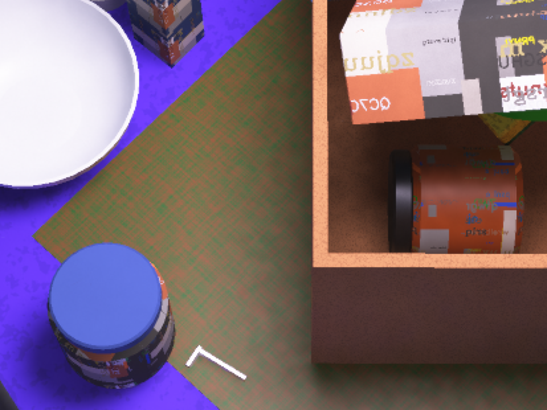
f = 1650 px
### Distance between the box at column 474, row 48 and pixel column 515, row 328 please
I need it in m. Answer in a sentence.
As the crow flies, the box at column 474, row 48 to pixel column 515, row 328 is 0.23 m.

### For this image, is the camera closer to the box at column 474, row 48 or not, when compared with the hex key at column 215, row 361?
Yes

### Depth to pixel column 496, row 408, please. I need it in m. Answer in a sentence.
The camera sees pixel column 496, row 408 at a depth of 1.23 m.

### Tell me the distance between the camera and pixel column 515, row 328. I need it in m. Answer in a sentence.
The distance between the camera and pixel column 515, row 328 comes out to 1.16 m.

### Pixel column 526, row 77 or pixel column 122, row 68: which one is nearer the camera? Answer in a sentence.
Between pixel column 526, row 77 and pixel column 122, row 68, the one closer to the camera is pixel column 526, row 77.

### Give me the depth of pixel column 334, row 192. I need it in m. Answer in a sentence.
The estimated depth of pixel column 334, row 192 from the camera is 1.30 m.

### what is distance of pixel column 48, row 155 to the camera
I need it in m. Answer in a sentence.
Measured from the camera, pixel column 48, row 155 is 1.31 m away.

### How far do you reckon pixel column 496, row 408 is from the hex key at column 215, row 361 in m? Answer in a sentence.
The distance separating pixel column 496, row 408 and the hex key at column 215, row 361 is roughly 0.21 m.

